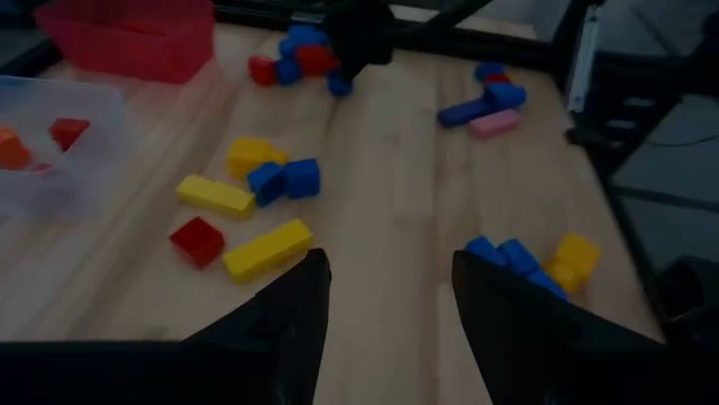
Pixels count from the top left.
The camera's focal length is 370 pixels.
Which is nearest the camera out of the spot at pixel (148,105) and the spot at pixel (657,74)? The spot at pixel (148,105).
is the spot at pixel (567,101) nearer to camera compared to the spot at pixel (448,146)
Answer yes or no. No.
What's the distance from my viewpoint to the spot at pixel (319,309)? 3.5 inches.
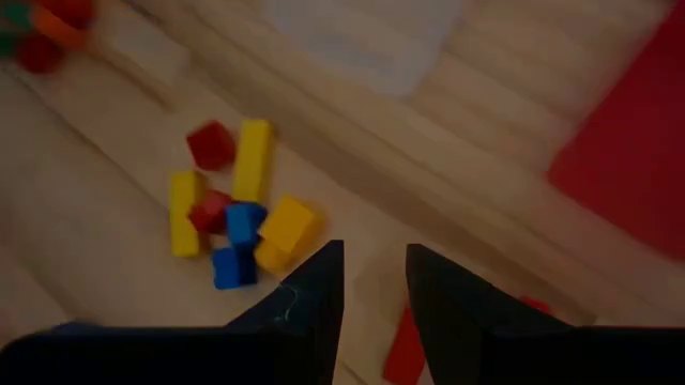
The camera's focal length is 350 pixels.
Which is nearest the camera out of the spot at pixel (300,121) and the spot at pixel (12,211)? The spot at pixel (300,121).
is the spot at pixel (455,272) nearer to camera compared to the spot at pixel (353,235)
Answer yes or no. Yes.
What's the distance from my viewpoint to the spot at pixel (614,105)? 10.3 inches.
